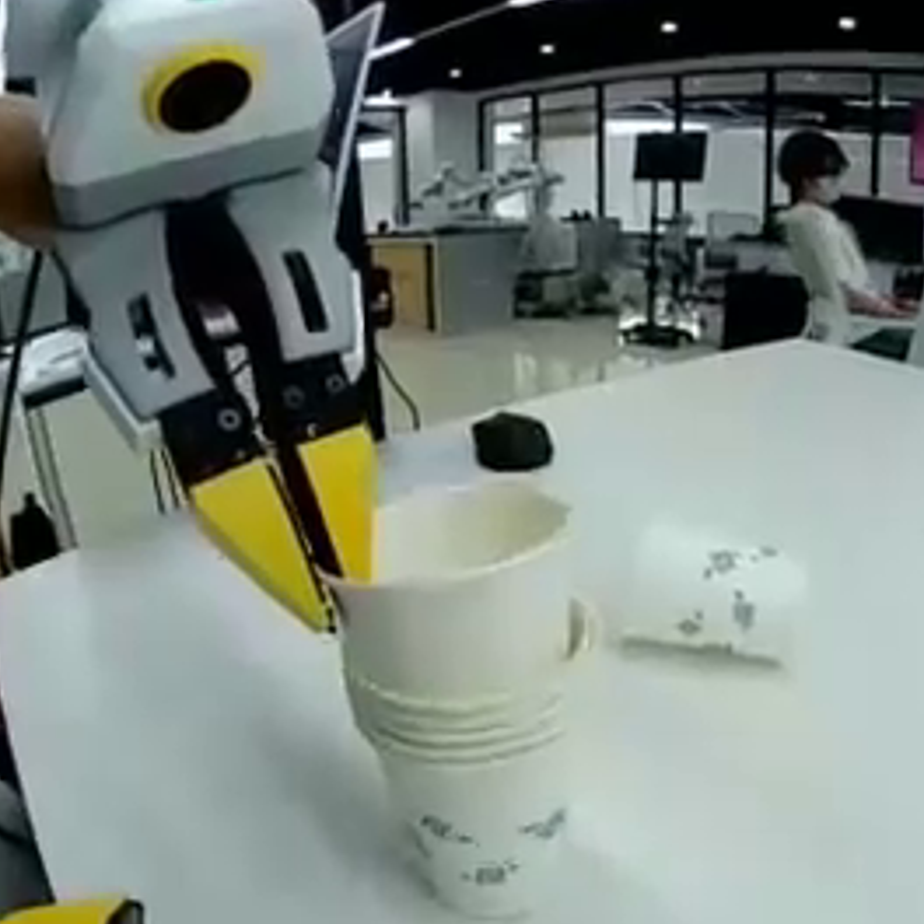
> A mislabeled point sits on the top cup at (467,607) although it was supposed to mark the paper cup at (708,596). Is the mistake an offset to the left or right?
A. left
B. right
A. left
> If a sideways scanning beam hits the paper cup at (708,596) after the top cup at (467,607), is it travelling toward the right or left?
A. right
B. left
A. right
> In a camera frame with z pointing forward, is the z-offset from the top cup at (467,607) to the paper cup at (708,596) negative or positive?
A. positive
B. negative
A. positive
